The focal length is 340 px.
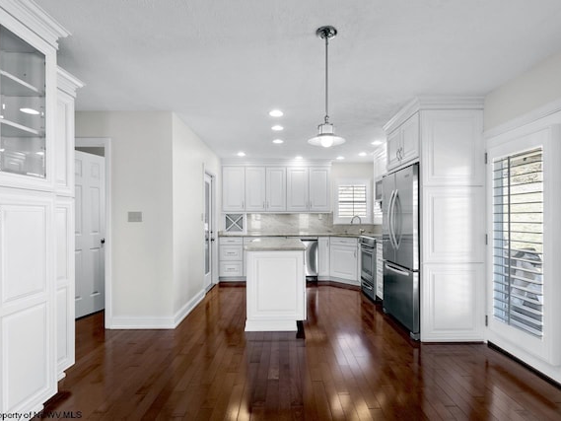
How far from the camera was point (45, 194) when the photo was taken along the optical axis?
2.23 meters

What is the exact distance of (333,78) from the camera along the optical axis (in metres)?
3.01

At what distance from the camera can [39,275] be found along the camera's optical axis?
7.14 ft

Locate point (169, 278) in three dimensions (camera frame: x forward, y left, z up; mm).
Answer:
(3965, 1278, -783)

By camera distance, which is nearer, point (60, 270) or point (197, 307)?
point (60, 270)

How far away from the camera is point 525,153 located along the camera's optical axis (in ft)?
9.14

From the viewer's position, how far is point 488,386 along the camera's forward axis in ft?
8.17

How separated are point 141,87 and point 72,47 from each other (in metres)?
0.76

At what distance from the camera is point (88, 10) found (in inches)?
82.1

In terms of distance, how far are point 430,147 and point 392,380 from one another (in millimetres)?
2221

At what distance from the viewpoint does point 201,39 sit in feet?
7.87

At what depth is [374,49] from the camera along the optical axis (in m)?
2.49

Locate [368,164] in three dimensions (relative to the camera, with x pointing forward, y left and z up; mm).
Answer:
(7222, -1890, 996)

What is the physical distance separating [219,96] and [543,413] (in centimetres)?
365

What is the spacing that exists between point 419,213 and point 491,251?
765 millimetres

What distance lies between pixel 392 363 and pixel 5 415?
2.68m

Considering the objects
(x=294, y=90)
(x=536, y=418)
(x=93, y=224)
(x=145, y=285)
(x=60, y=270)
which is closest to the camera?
(x=536, y=418)

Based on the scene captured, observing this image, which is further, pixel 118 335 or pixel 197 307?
pixel 197 307

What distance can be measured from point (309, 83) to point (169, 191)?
2.01 metres

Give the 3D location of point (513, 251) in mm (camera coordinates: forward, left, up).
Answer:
(2916, -2058, -366)

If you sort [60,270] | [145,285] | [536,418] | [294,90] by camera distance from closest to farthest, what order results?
[536,418] < [60,270] < [294,90] < [145,285]

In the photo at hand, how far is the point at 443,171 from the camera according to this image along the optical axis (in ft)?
11.2

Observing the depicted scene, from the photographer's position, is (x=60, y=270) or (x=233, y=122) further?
(x=233, y=122)
